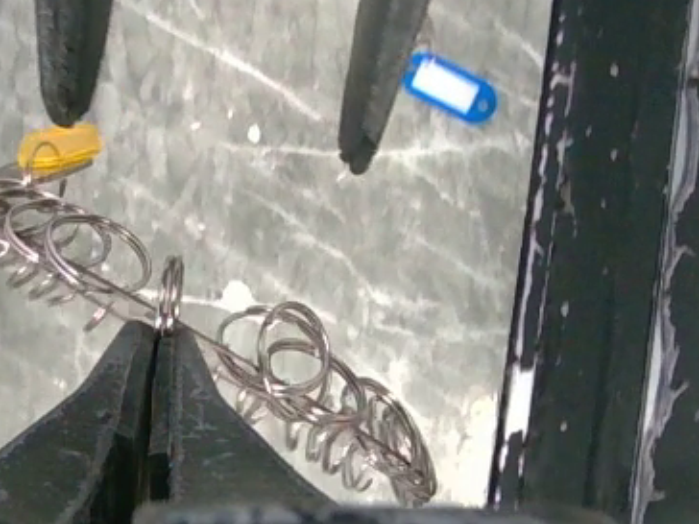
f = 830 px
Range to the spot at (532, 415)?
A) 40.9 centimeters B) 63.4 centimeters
A)
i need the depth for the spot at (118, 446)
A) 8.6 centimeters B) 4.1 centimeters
A)
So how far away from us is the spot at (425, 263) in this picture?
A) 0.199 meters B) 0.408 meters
B)
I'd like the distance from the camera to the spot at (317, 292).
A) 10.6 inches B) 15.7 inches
B)
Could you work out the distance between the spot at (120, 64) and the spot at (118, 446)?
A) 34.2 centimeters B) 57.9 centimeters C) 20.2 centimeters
A)
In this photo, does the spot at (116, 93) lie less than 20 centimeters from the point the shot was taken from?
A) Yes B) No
B)
